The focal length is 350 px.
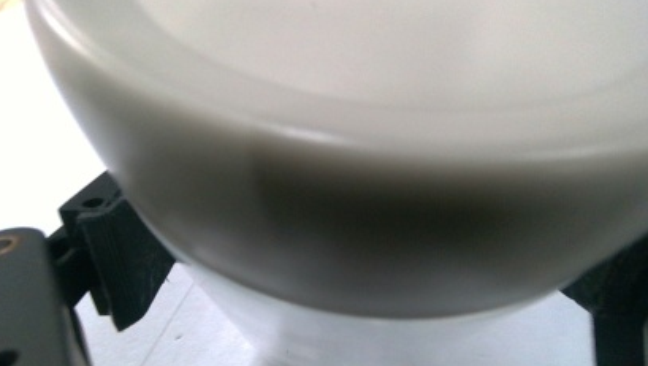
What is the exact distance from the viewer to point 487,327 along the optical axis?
178 millimetres

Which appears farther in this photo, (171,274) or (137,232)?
(171,274)

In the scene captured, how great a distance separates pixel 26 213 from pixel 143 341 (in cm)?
11.2

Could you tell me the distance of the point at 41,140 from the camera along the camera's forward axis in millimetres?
235

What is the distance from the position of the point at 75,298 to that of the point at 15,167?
21.4cm

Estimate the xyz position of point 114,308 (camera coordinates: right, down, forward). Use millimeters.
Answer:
(-46, 28, 75)

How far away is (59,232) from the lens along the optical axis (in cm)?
7.4

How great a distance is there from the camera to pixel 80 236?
0.072 meters

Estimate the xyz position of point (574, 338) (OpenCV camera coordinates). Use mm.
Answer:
(131, 81, 177)

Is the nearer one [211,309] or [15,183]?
[211,309]

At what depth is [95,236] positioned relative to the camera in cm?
6.9

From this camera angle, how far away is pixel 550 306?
0.614 feet

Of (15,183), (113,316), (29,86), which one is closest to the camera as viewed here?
(113,316)

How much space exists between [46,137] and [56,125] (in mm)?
11

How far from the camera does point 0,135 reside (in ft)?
0.772

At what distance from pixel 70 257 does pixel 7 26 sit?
1.186 ft

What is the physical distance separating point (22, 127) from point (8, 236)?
230 mm

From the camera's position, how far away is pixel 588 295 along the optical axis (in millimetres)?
72

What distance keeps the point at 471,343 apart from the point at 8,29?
1.422 feet

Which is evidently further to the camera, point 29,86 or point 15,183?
point 29,86

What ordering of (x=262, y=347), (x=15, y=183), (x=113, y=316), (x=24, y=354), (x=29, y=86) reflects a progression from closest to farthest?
(x=24, y=354) → (x=113, y=316) → (x=262, y=347) → (x=15, y=183) → (x=29, y=86)

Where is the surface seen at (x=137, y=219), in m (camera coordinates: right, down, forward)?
(-0.042, 0.008, 0.077)

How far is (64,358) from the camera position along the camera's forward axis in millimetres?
48
